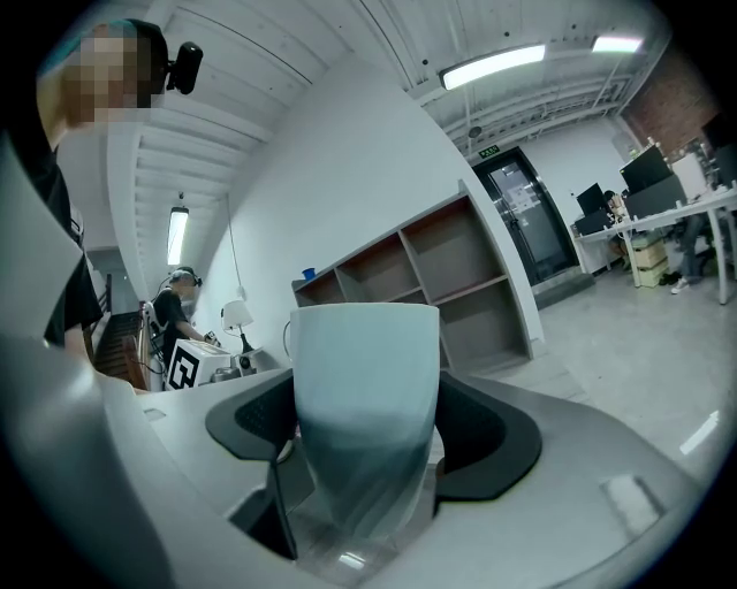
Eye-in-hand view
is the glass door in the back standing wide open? no, the door looks shut.
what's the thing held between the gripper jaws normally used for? it's normally used for drinking things like coffee or tea.
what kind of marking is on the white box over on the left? a bold black and white square pattern
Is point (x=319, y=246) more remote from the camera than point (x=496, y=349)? yes
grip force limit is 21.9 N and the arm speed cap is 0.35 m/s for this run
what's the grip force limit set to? the grip force limit is 21.9 N.
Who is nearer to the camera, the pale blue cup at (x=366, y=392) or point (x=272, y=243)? Between the pale blue cup at (x=366, y=392) and point (x=272, y=243), the lens is nearest to the pale blue cup at (x=366, y=392).
